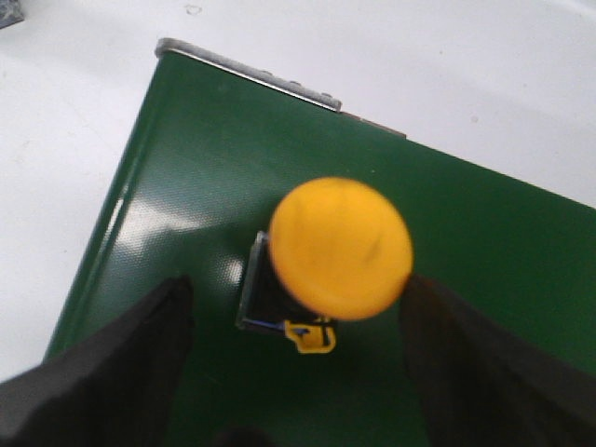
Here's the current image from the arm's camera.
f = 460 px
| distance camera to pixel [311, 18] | 11 inches |
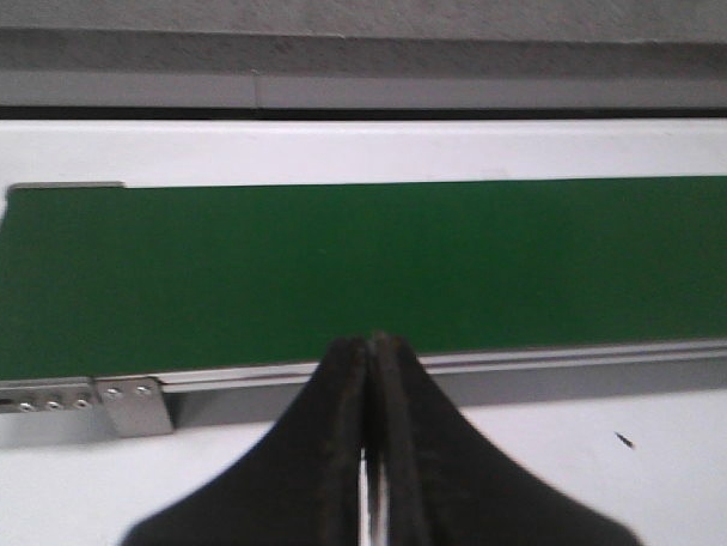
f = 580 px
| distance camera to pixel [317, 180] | 21 inches |
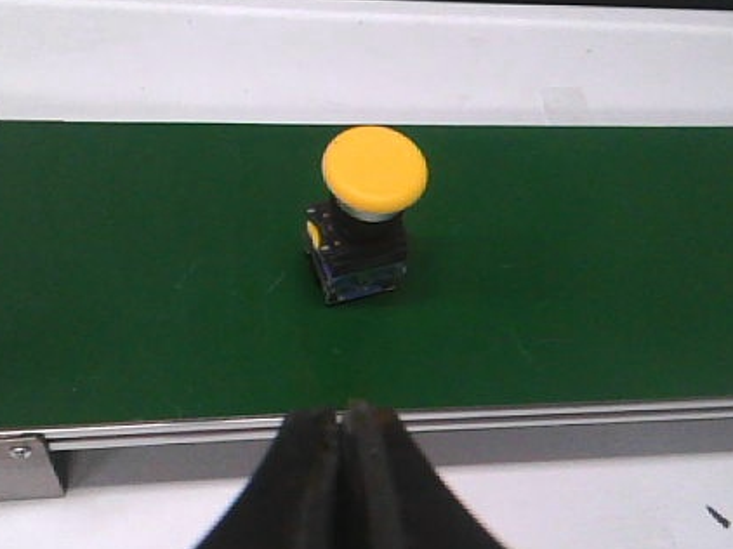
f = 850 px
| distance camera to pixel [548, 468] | 16 inches |
